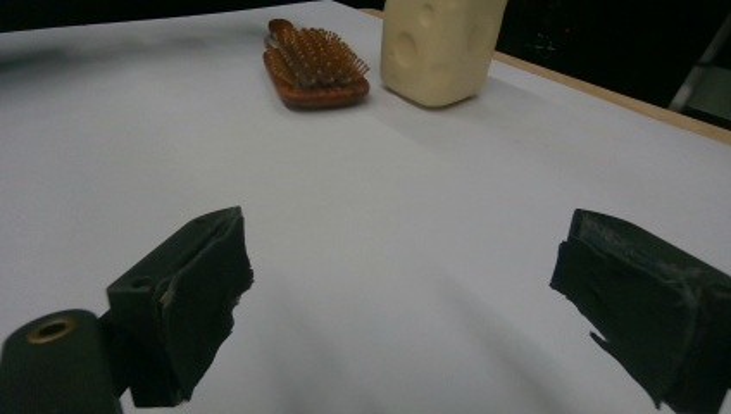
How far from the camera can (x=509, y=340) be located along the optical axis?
16.6 centimetres

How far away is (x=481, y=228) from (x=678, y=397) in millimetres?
161

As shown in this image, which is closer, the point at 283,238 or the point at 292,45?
the point at 283,238

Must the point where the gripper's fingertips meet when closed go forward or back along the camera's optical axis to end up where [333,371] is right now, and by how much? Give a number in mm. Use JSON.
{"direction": "forward", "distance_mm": 38}

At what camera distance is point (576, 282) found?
0.279ft

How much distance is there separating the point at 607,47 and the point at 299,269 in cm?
181.9

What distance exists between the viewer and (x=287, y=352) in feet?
0.512

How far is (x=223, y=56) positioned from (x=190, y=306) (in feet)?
1.368

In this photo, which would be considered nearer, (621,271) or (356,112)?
(621,271)

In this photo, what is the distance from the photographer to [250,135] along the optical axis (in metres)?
0.290

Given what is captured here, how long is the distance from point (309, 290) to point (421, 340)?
0.057m

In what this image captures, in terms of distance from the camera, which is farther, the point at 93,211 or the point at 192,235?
the point at 93,211

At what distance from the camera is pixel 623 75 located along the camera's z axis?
1.481 metres

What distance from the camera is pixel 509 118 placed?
33.8cm

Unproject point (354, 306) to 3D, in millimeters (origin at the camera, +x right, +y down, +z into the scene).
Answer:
(-5, 47, 176)

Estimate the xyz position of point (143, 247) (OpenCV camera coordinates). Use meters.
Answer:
(-0.116, 0.022, 0.196)

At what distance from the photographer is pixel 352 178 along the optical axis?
254 millimetres

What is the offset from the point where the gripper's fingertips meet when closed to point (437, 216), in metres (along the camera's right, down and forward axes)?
(0.035, 0.000, 0.116)

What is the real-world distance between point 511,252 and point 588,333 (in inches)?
2.12

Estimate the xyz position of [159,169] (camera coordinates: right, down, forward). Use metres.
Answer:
(-0.137, -0.024, 0.248)

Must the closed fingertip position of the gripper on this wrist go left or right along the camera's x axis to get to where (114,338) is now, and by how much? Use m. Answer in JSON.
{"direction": "left", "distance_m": 0.050}

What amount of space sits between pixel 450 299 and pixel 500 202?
89 mm

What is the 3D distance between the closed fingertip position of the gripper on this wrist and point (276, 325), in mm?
85

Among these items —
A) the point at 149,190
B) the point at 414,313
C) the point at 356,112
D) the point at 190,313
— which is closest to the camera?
the point at 190,313

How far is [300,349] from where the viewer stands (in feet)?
0.516

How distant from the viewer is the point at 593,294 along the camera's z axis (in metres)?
0.080

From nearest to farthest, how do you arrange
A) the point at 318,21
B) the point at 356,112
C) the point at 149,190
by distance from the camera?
the point at 149,190 → the point at 356,112 → the point at 318,21
